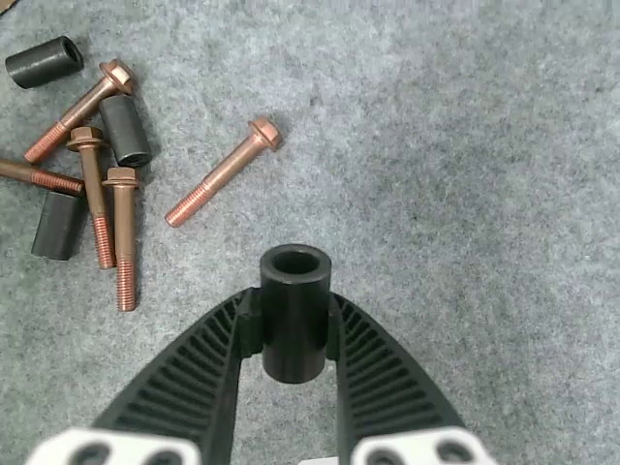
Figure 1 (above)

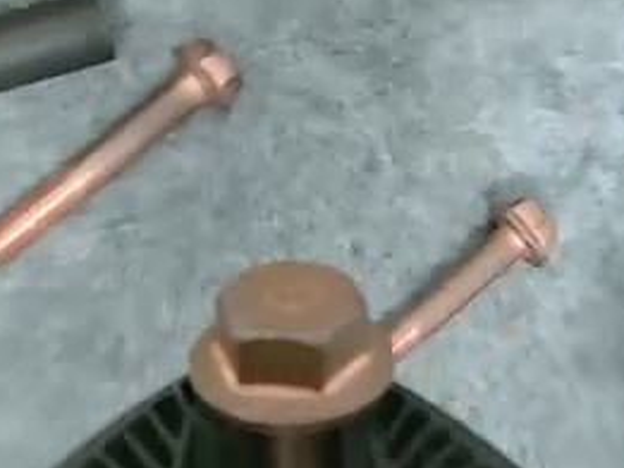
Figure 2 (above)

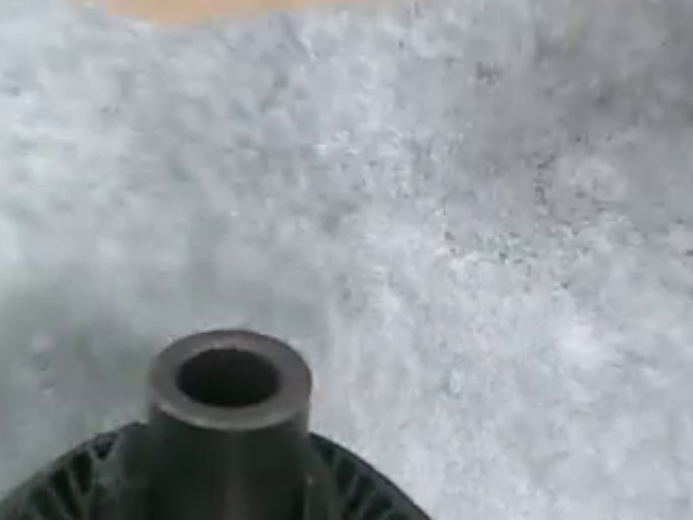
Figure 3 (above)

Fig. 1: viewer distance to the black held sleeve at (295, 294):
11.6 cm
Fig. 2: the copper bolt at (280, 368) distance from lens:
11.6 cm
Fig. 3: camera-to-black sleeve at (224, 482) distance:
10.5 cm
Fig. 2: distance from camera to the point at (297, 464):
11.7 cm
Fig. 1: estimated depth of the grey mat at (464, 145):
22.6 cm
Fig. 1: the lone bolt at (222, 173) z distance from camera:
22.5 cm
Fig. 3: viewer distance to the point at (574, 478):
23.0 cm
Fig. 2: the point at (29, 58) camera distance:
25.4 cm
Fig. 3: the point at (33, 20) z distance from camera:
21.5 cm
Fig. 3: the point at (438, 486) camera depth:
23.2 cm
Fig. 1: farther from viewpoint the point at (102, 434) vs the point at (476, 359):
the point at (476, 359)
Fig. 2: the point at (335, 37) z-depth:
28.4 cm
